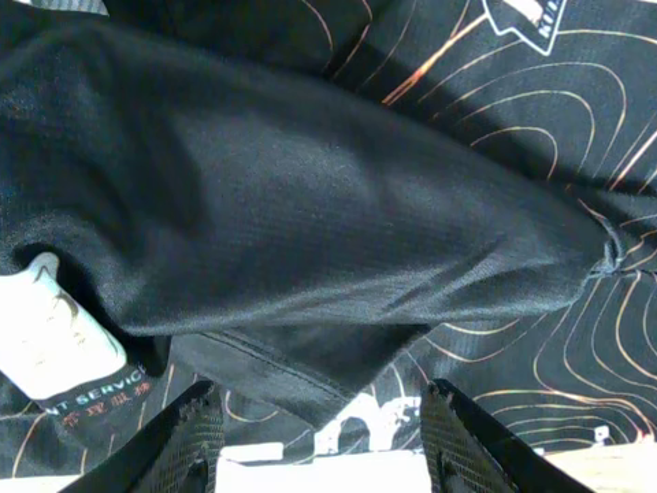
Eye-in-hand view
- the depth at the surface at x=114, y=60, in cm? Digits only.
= 10.8
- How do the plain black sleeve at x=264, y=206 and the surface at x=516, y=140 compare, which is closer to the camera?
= plain black sleeve at x=264, y=206
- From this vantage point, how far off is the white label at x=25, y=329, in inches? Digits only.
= 4.0
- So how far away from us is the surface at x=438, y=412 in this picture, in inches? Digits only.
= 3.4
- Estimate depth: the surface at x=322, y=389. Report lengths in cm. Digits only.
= 18.0
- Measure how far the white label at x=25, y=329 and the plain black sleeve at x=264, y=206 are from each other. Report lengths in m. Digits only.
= 0.064
